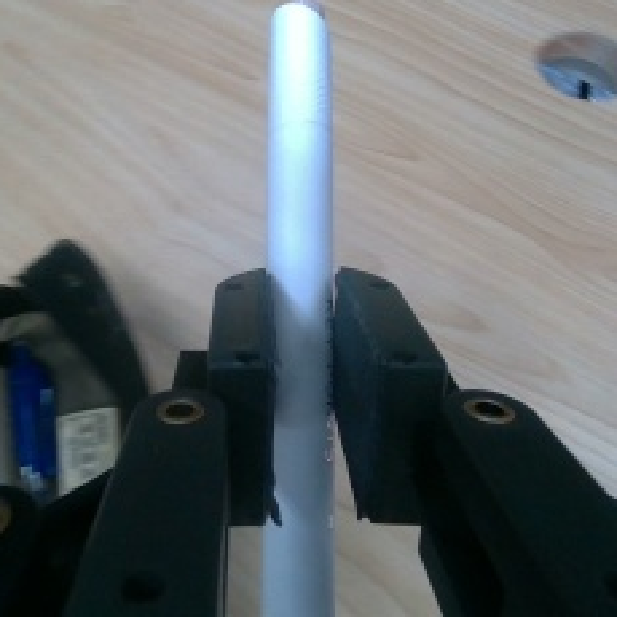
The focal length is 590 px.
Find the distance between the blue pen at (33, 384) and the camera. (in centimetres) about 24.6 cm
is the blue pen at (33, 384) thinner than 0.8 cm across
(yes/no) no
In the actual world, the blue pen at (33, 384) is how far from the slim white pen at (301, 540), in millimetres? about 183 mm
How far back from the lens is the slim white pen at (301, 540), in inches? about 3.6 in
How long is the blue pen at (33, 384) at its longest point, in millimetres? about 58 mm
